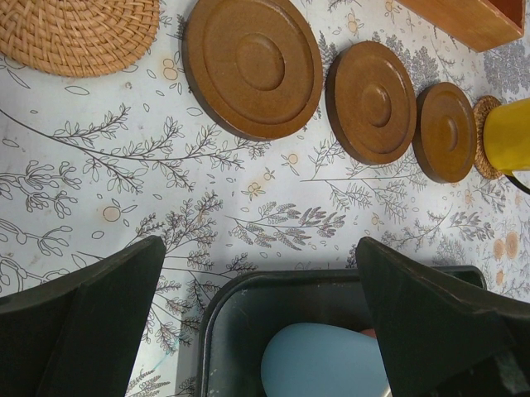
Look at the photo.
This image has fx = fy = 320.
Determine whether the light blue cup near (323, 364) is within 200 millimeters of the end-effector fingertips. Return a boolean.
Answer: True
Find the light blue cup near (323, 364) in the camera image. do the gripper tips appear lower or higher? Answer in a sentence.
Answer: The gripper tips are higher in the camera image.
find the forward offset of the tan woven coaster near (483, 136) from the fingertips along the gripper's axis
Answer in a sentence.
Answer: The forward offset of the tan woven coaster near (483, 136) from the gripper's fingertips along the gripper's axis is 232 millimeters.
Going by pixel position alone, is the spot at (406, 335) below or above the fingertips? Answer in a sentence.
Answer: In the image, the spot at (406, 335) is below the fingertips.
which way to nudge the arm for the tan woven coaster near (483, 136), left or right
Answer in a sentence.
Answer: Relative to my fingers, the tan woven coaster near (483, 136) is on my right.
